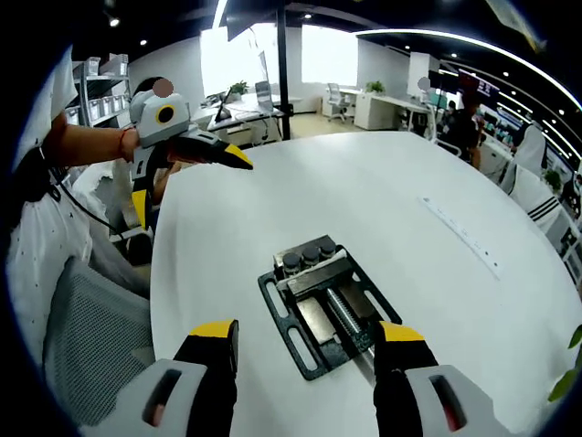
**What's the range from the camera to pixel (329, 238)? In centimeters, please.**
25.3cm

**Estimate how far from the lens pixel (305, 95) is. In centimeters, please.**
387.9cm

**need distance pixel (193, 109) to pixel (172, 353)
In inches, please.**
176.4in

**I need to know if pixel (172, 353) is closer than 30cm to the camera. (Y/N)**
Y

